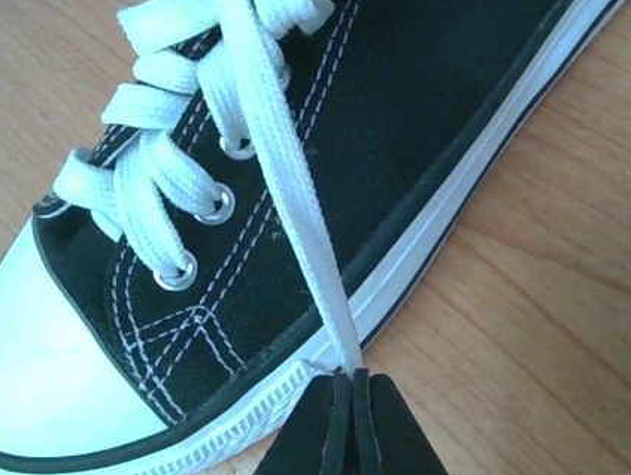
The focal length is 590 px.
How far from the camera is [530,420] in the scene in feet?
0.425

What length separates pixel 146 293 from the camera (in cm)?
13.4

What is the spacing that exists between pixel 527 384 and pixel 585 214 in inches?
1.62

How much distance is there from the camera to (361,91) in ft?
0.431

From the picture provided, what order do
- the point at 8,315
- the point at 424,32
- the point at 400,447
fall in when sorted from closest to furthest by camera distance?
1. the point at 400,447
2. the point at 424,32
3. the point at 8,315

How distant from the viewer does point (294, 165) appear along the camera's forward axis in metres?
0.098

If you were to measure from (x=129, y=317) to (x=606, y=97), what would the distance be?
0.123 metres

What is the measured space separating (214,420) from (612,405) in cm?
8.6

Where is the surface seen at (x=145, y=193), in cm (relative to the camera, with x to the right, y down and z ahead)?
(-3.7, -1.0, 12.9)

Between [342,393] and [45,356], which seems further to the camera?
[45,356]

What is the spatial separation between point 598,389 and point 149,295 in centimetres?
10.0

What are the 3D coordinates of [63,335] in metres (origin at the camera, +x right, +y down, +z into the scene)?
(-0.058, 0.022, 0.139)

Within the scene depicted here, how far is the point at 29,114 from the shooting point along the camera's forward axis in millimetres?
232

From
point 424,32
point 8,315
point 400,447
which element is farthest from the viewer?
point 8,315

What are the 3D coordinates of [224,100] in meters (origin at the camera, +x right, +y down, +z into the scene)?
(-0.019, -0.028, 0.121)

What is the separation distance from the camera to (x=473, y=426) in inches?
5.31

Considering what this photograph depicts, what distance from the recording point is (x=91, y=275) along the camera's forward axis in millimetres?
139

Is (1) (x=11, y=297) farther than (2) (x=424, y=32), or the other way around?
(1) (x=11, y=297)

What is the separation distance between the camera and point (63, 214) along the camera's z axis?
14.4 cm

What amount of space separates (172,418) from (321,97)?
80mm

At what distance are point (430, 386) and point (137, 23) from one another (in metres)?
0.106

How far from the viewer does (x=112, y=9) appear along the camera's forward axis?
0.223m

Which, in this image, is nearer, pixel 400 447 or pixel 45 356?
pixel 400 447
